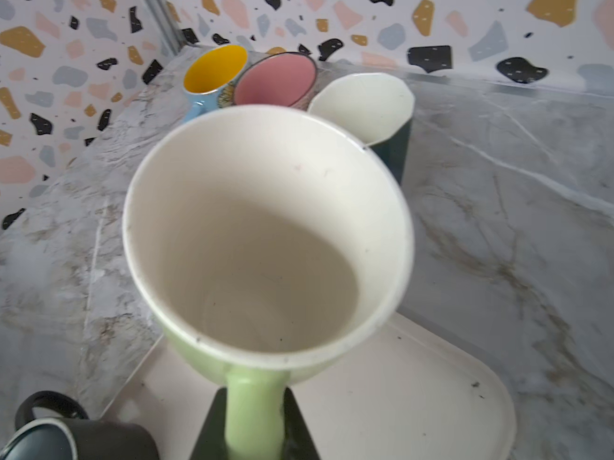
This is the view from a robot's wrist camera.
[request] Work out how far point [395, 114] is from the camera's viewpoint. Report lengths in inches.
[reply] Approx. 10.8 in
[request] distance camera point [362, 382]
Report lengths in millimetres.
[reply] Approx. 269 mm
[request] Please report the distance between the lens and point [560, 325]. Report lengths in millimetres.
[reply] Approx. 273 mm
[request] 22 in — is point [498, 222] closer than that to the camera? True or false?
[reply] True
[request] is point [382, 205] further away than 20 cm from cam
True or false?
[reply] False
